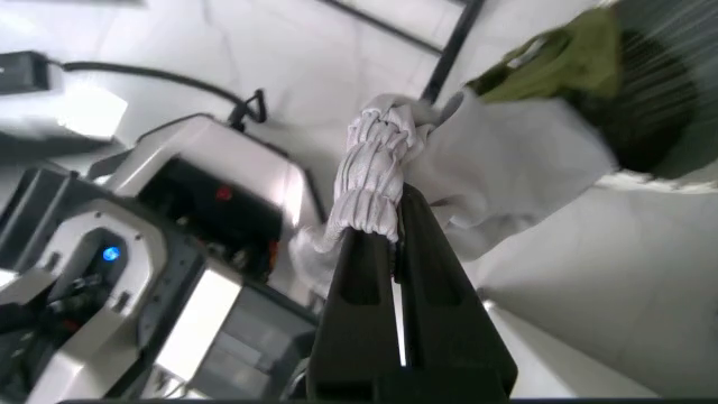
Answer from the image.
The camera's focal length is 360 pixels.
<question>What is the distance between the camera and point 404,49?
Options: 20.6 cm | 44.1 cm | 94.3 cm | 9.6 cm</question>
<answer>94.3 cm</answer>
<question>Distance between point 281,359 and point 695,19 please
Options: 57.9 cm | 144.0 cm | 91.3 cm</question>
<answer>91.3 cm</answer>
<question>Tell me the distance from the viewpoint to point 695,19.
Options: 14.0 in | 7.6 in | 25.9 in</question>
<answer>25.9 in</answer>
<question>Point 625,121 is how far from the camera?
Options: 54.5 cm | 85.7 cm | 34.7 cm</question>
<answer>85.7 cm</answer>
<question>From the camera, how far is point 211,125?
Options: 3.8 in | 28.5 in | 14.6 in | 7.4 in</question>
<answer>28.5 in</answer>
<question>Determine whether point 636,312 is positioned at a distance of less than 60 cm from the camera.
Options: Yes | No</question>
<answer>No</answer>
